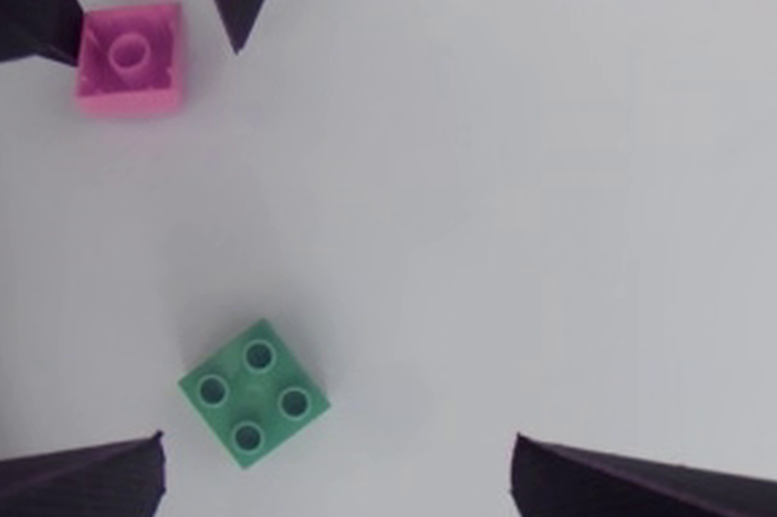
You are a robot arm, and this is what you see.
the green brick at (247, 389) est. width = 3 centimeters
